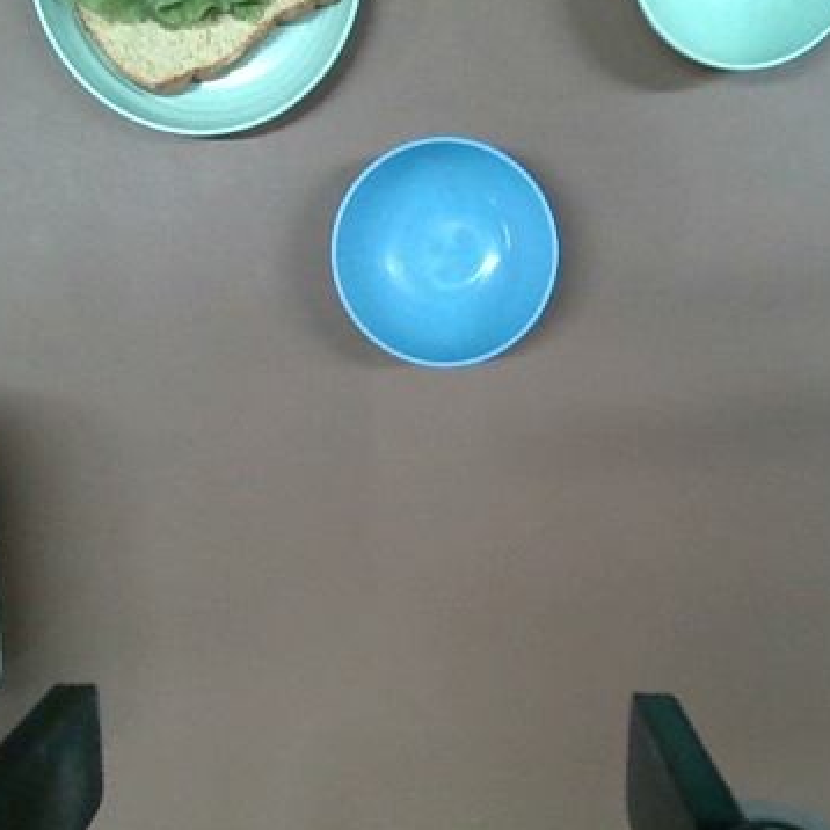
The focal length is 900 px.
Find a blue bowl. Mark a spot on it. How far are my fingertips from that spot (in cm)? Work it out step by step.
Where the fingertips would meet: at (365, 741), depth ≈ 16.4 cm
Blue bowl: at (443, 230), depth ≈ 56.7 cm
Forward = object depth - fingertip depth = 56.7 - 16.4 = 40.3 cm
Right of the fingertips ≈ 2.4 cm
Down from the fingertips ≈ -17.0 cm
Distance = √(forward² + right² + down²) = √(40.3² + 2.4² + (-17.0)²) = 43.8 cm
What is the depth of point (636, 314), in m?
0.593
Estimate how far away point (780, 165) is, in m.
0.572
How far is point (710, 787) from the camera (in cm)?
11.9
